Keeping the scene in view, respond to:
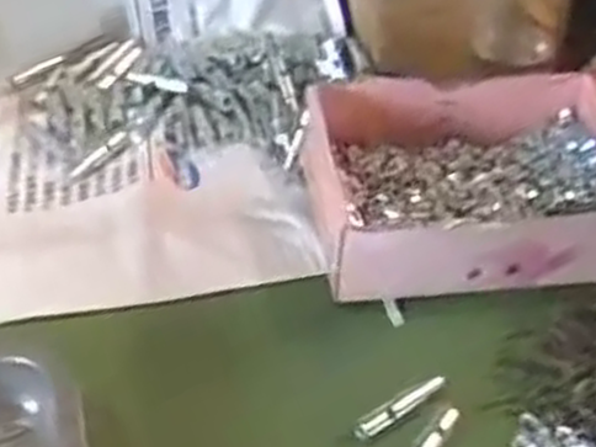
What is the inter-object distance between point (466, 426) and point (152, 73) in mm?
371

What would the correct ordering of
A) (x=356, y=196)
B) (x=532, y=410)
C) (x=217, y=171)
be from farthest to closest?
(x=217, y=171)
(x=356, y=196)
(x=532, y=410)

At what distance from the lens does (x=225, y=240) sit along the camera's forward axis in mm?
583

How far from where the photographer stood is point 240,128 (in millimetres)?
659

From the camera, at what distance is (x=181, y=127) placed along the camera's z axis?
66.1 cm

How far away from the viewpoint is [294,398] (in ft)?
1.62

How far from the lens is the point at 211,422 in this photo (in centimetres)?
48.7

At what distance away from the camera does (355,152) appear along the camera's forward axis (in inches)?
23.86

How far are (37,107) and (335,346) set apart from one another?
309 mm

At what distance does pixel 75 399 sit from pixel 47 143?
26.5cm

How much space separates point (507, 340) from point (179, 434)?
0.586 ft

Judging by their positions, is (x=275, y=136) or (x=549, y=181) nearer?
(x=549, y=181)

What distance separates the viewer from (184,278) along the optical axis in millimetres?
553

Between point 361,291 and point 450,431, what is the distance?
93mm

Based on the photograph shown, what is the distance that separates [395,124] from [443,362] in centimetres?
17.8

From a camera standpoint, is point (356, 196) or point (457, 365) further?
point (356, 196)

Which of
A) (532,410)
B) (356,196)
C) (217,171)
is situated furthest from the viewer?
(217,171)

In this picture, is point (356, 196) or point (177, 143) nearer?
point (356, 196)

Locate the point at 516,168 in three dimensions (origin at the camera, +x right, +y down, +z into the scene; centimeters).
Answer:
(12.9, -3.3, 60.4)

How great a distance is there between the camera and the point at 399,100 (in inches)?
24.52

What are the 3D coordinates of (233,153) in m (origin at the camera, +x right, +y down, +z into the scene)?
(-0.043, -0.046, 0.647)

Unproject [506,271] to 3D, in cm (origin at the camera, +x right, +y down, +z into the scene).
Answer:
(11.1, 2.6, 54.0)

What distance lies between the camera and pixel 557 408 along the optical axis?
0.48 m
